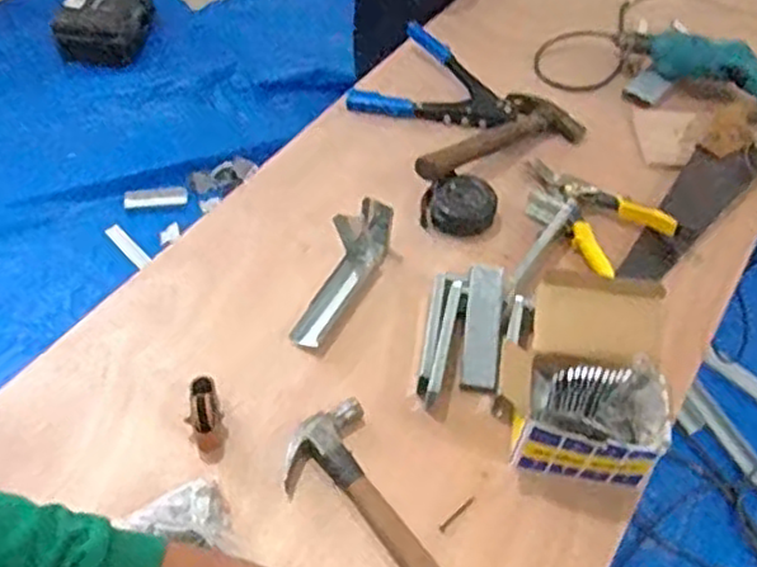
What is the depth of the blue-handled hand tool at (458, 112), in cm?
111.4
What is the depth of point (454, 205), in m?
0.96
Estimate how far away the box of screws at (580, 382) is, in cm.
78.4
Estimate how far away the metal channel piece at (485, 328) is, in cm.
83.4
